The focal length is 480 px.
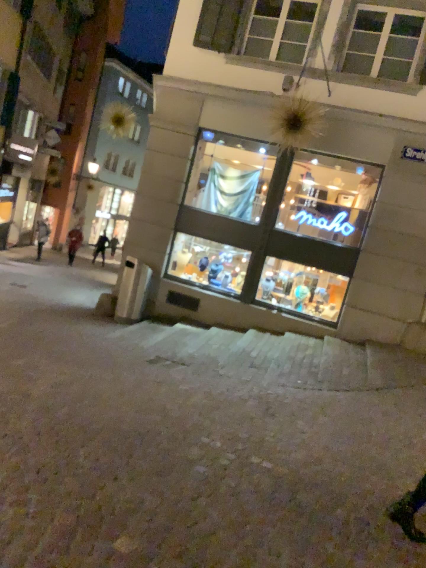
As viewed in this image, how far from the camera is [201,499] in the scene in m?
2.61

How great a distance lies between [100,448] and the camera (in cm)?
306

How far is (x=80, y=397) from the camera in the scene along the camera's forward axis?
396cm

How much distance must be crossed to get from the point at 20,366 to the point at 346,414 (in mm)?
3140

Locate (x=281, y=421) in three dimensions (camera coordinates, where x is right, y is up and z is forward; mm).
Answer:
(610, -1261, 4180)

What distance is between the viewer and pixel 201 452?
325 cm

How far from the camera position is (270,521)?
2.50 meters

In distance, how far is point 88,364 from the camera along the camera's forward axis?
16.4 ft

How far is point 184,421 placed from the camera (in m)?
3.81

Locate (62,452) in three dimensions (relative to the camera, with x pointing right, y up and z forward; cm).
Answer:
(-92, -107, 291)

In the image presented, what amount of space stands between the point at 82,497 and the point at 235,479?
0.95 m

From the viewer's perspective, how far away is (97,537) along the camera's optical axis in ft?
7.02

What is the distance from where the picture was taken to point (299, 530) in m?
2.47

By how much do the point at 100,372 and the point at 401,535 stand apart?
311 cm

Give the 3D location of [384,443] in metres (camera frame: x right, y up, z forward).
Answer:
(1.43, -1.39, 3.98)
